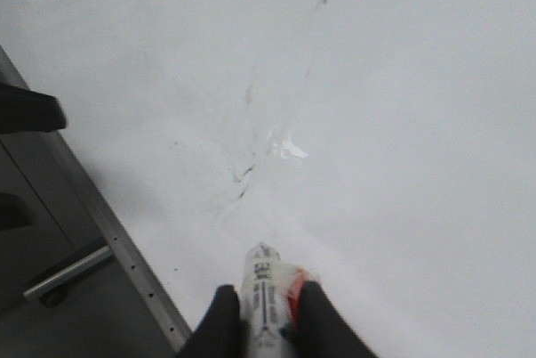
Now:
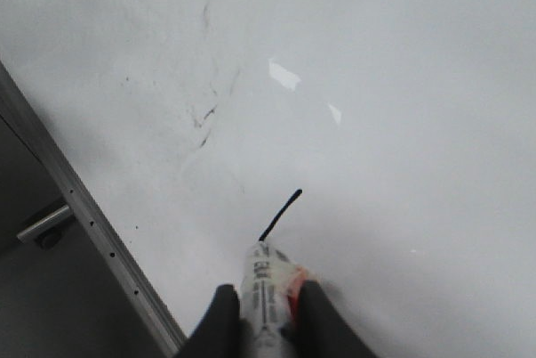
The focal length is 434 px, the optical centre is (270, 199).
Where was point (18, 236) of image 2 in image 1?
[24, 294]
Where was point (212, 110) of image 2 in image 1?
[251, 169]
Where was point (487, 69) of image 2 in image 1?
[477, 140]
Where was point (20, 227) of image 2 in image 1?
[28, 284]
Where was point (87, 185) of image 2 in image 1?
[130, 233]
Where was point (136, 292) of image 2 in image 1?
[171, 329]
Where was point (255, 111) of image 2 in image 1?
[288, 170]
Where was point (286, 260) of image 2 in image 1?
hidden
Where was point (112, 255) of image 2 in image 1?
[151, 295]
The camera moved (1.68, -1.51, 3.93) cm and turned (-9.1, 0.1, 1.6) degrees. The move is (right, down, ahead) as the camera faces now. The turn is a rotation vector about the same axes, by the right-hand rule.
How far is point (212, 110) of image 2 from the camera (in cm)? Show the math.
Match in image 1: (251, 169)
Lens distortion: small
With the camera's turn undone = (251, 169) rotated by (9.1, -0.1, -1.6) degrees = (248, 99)
Shift in x = 248 - 212 = 36 px
Pixels from centre = 248 - 270 = -22 px
Depth = (focal length * move right - pixels from centre * move ahead) / shift = (434 * 1.68 - (-22) * 3.93) / 36 = (729.12 - (-86.46)) / 36 = 815.58 / 36 = 22.7 cm
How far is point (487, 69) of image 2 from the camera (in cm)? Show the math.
Match in image 1: (477, 140)
Lens distortion: small
With the camera's turn undone = (477, 140) rotated by (9.1, -0.1, -1.6) degrees = (481, 62)
Shift in y = 62 - 69 = -7 px, too small to triangulate
Estimated depth ≈ 15.1 cm
